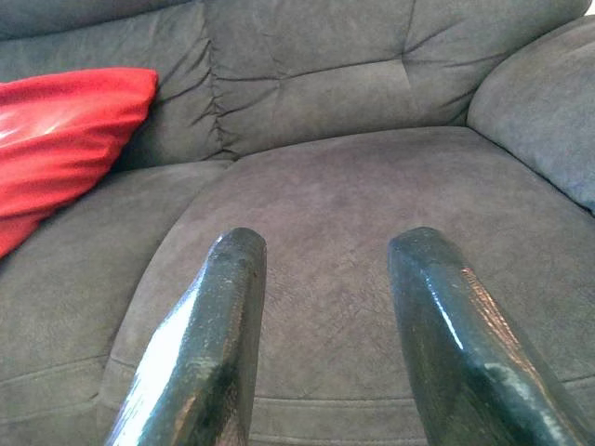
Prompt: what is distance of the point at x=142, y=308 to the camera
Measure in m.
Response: 0.393 meters from the camera.

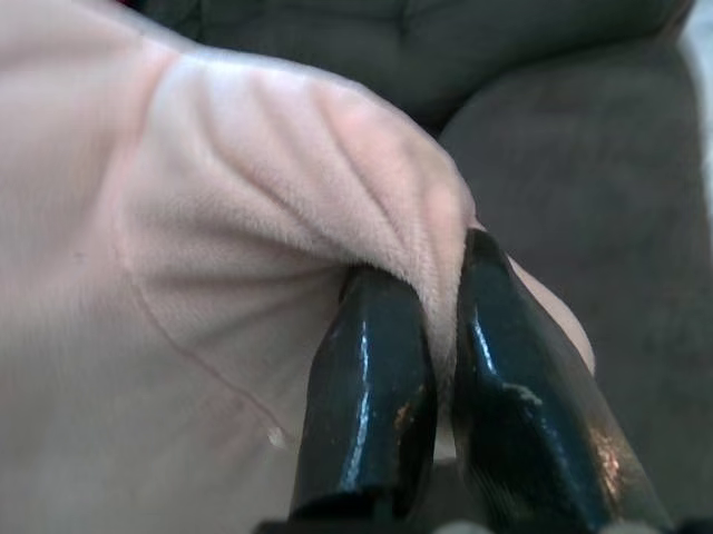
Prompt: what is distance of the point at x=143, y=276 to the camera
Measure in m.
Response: 0.083 meters from the camera.

